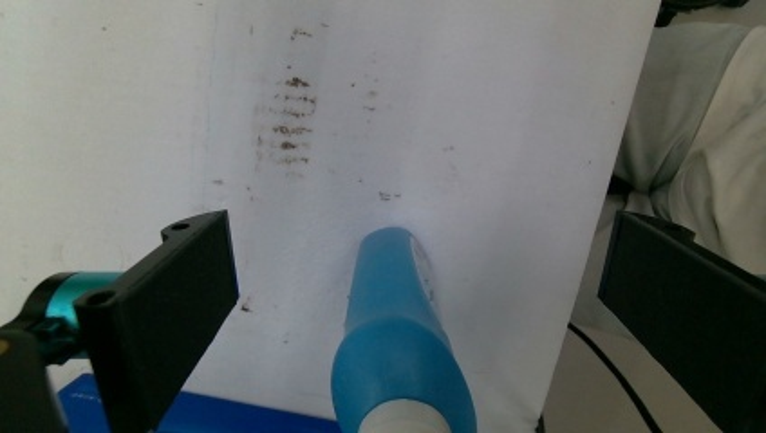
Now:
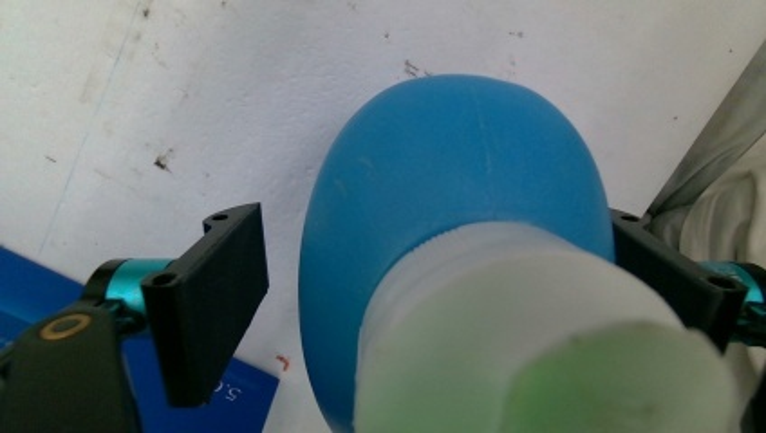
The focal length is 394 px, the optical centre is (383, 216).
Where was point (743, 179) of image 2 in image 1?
[701, 150]
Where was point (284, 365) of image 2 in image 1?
hidden
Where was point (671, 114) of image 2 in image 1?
[585, 160]
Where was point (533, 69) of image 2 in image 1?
[469, 166]
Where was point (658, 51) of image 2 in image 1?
[557, 121]
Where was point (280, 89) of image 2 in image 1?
[304, 238]
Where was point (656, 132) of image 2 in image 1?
[579, 176]
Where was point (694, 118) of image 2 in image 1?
[604, 156]
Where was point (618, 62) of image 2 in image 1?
[530, 139]
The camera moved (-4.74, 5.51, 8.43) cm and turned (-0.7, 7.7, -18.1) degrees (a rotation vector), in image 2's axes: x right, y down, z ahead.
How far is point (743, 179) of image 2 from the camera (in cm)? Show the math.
Same point in image 1: (701, 150)
Lens distortion: small
With the camera's turn undone = (701, 150) rotated by (0.7, -7.7, 18.1) degrees = (627, 236)
Disparity in x = 627 - 743 = -116 px
Pixels from centre = 627 - 383 = 244 px
Depth = (focal length * move right - pixels from centre * move ahead) / disparity = (394 * (-4.74) - 244 * 8.43) / (-116) = (-1867.56 - 2056.92) / (-116) = -3924.48 / (-116) = 33.8 cm
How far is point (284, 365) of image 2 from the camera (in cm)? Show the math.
Same point in image 1: hidden, so can't triangulate
Depth ~ 24.2 cm
